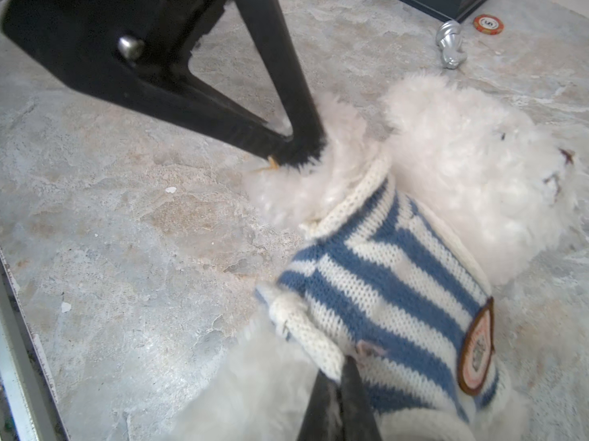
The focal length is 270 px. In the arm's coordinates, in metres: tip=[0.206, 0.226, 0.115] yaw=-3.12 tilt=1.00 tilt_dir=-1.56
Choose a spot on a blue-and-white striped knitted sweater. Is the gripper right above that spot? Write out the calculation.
Blue-and-white striped knitted sweater: pixel (377, 284)
Spot straight below the gripper: (326, 381)
Gap right in the image ≈ 0.018 m
Gap up in the image ≈ 0.027 m
Image right, in the arm's axes = (cos(yaw), sin(yaw)) = (cos(-3.12), sin(-3.12)) = (-1.000, -0.022)
Image up, in the arm's axes = (-sin(yaw), cos(yaw)) = (0.022, -1.000)
Move = gap right × image right + gap up × image up = 0.018 × (-1.000, -0.022) + 0.027 × (0.022, -1.000) = (-0.017, -0.027) m
Goal = tip + move = (0.206, 0.226) + (-0.017, -0.027) = (0.189, 0.199) m
Length of the move = √((-0.017)² + (-0.027)²) = 0.032 m
Lined up (within 0.02 m)? 0.032 ≥ 0.02, so no
